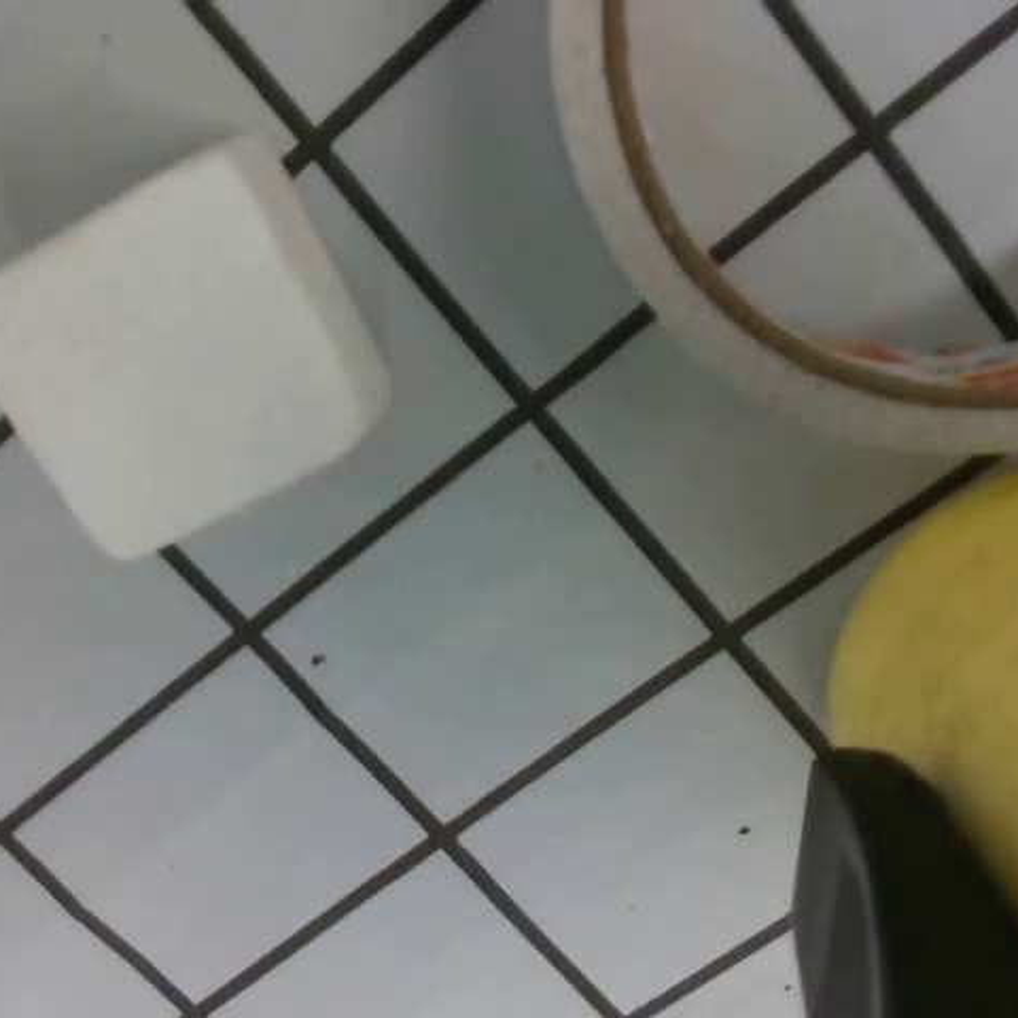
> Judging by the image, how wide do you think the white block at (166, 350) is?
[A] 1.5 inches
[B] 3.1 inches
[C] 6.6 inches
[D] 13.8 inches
[A]
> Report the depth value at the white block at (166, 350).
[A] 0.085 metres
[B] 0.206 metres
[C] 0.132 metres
[C]
